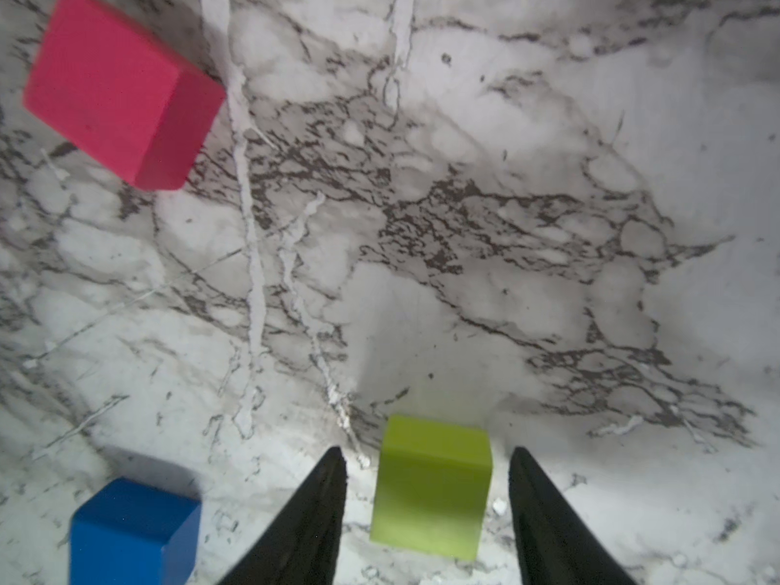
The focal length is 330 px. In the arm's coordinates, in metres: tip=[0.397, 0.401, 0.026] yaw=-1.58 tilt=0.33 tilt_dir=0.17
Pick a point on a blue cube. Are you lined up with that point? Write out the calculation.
Blue cube: at (135, 527)
Where the gripper would land: (425, 467)
Offset right in the image: about -0.088 m
Offset up in the image: about -0.020 m
Image right, in the arm's axes = (cos(yaw), sin(yaw)) = (cos(-1.58), sin(-1.58)) = (-0.009, -1.000)
Image up, in the arm's axes = (-sin(yaw), cos(yaw)) = (1.000, -0.009)
Move = offset right * image right + offset up * image up = -0.088 * (-0.009, -1.000) + (-0.020) * (1.000, -0.009) = (-0.019, 0.088) m
New position = tip + move = (0.397, 0.401) + (-0.019, 0.088) = (0.378, 0.489) m
Distance to move = sqrt((-0.019)^2 + 0.088^2) = 0.090 m
Lined up (within 0.02 m)? 0.090 >= 0.02, so no
